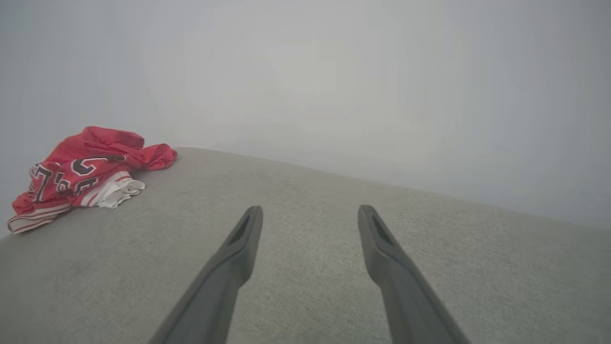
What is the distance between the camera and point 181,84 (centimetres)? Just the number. 66.7
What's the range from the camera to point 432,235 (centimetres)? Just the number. 26.2
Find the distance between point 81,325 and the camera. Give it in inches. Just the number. 8.8
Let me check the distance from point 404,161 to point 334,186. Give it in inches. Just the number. 8.1
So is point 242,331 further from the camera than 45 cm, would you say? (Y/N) N.
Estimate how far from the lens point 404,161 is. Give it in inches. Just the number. 19.2
